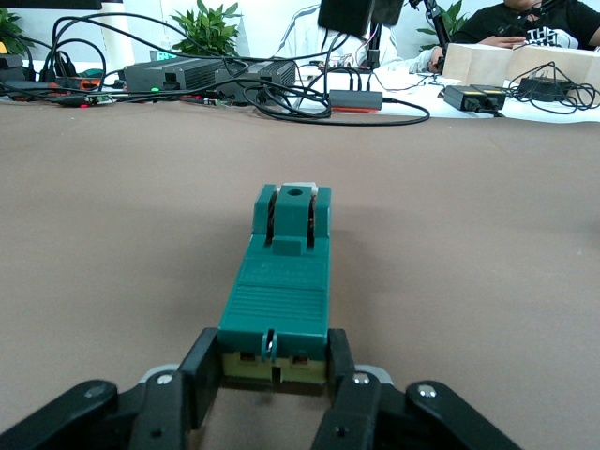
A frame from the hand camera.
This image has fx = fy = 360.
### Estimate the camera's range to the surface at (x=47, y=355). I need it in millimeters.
About 161 mm.

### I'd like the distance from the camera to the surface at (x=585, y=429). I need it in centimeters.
Somewhere near 13.6 cm.

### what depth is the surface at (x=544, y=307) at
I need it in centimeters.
The camera is 19.4 cm from the surface at (x=544, y=307).

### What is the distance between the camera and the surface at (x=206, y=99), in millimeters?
It's about 637 mm away.

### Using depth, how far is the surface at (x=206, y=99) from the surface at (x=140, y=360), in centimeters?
That's roughly 56.5 cm.

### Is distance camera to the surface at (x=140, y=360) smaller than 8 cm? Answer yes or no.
no

